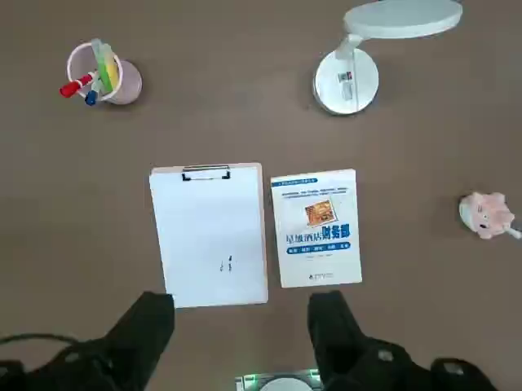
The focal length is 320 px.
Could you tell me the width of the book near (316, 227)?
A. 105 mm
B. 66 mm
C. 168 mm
C
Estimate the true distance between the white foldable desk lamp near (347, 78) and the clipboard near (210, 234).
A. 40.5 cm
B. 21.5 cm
A
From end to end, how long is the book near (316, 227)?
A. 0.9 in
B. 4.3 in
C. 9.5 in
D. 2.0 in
C
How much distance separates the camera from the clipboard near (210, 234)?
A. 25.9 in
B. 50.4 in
A
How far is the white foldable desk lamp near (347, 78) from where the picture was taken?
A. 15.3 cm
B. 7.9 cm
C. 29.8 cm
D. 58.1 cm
D
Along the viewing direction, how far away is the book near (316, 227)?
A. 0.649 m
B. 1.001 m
A
